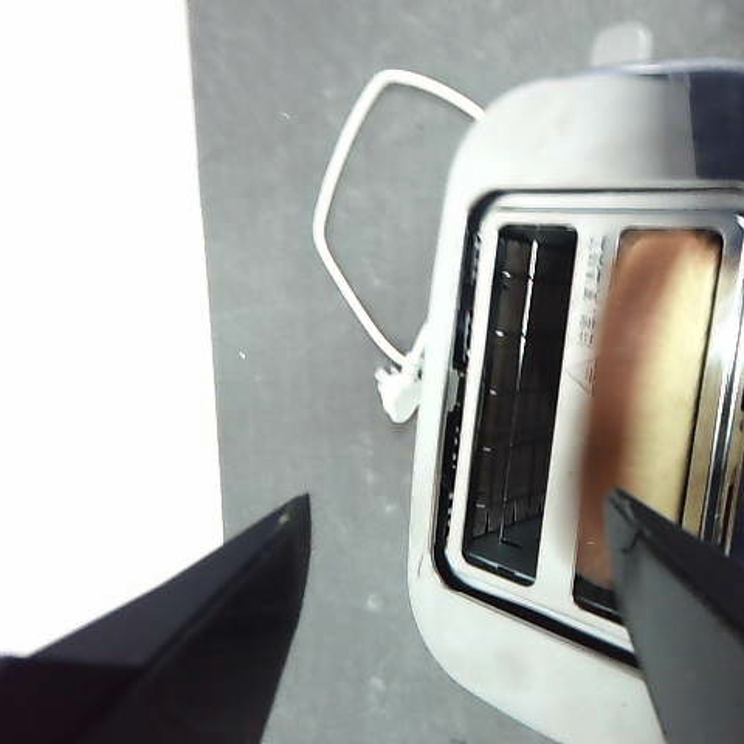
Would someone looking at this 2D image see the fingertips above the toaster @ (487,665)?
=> Yes.
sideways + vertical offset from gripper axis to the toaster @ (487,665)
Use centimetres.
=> Shift 1.1 cm right and 13.8 cm down.
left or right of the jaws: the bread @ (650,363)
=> Right.
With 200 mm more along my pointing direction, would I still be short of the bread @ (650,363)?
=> no
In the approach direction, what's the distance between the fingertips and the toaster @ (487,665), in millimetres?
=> 110 mm.
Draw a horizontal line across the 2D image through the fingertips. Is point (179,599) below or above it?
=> Point (179,599) appears below the fingertips in the 2D image.
